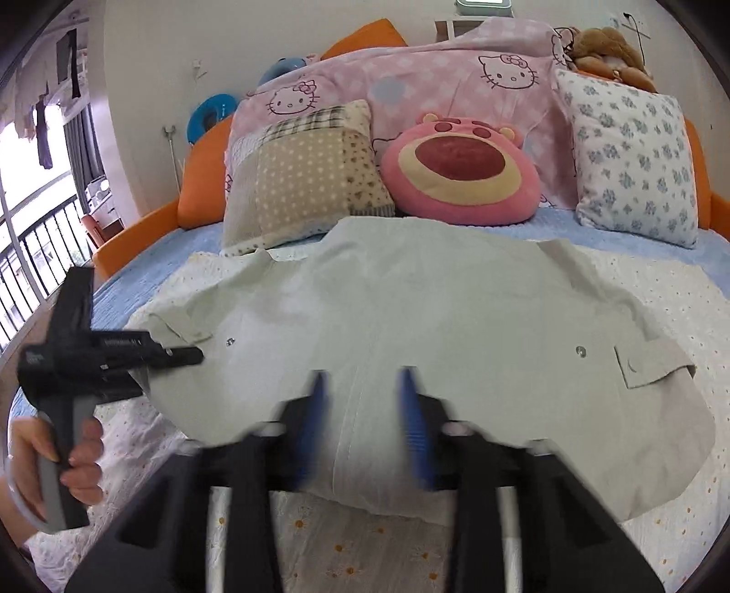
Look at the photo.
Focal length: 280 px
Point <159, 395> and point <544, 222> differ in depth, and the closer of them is point <159, 395>.
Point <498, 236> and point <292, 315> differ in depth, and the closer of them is point <292, 315>.
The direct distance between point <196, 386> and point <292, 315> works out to 11 centimeters.
